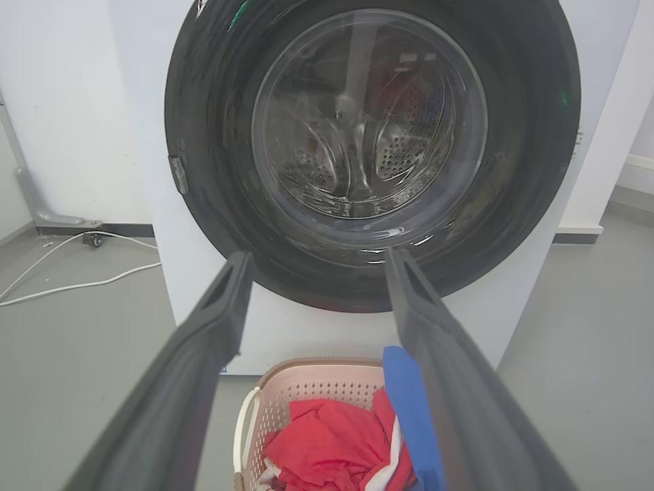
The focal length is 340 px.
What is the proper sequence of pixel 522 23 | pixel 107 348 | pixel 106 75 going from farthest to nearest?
pixel 106 75
pixel 107 348
pixel 522 23

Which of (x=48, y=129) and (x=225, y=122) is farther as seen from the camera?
(x=48, y=129)

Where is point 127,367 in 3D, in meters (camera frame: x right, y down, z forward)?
(-0.420, 0.257, 0.708)

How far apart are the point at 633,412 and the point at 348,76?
83.1cm

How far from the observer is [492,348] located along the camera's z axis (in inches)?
24.72

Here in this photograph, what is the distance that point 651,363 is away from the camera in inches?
28.66

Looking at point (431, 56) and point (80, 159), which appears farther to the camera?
point (80, 159)

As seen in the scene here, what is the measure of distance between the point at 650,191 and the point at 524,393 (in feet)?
4.845

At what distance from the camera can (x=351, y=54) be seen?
0.394 meters

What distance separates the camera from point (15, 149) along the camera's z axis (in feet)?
3.231

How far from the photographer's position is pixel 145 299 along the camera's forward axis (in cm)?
89.3

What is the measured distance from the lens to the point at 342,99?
434 millimetres

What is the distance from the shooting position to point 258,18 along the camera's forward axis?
341mm

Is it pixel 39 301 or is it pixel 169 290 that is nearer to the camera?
pixel 169 290

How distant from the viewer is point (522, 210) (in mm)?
430

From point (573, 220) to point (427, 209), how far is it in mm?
967

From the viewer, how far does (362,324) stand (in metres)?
0.587

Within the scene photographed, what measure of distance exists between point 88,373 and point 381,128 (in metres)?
0.753

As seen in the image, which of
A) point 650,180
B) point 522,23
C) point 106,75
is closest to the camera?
point 522,23

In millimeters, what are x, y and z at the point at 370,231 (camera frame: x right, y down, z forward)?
(69, -22, 524)

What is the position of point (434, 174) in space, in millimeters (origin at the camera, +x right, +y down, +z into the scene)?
(164, -109, 501)

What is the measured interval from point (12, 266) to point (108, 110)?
0.560 metres

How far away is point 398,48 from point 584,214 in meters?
1.130
